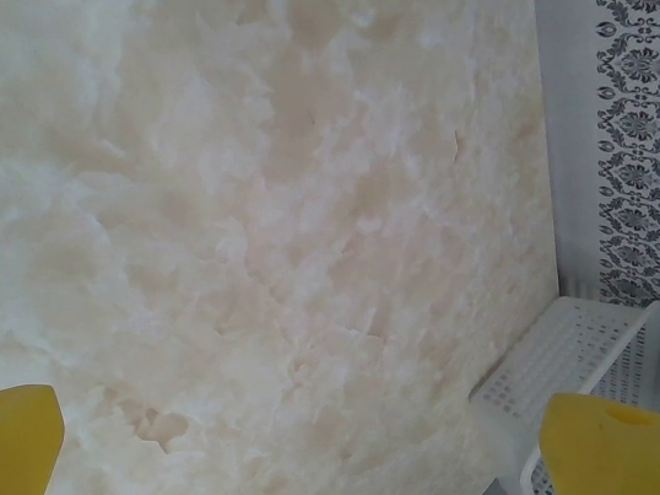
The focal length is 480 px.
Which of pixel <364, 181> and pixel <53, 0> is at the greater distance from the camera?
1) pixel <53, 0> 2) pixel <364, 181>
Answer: 2) pixel <364, 181>
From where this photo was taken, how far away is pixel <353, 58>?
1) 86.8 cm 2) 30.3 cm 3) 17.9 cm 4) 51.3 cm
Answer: 2) 30.3 cm
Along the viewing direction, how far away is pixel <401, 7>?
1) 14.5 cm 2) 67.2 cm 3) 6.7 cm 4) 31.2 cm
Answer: 4) 31.2 cm
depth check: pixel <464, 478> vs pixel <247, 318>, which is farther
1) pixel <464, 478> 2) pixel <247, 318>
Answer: 1) pixel <464, 478>
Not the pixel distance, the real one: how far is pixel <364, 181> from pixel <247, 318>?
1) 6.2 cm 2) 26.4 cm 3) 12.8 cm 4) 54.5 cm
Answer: 3) 12.8 cm
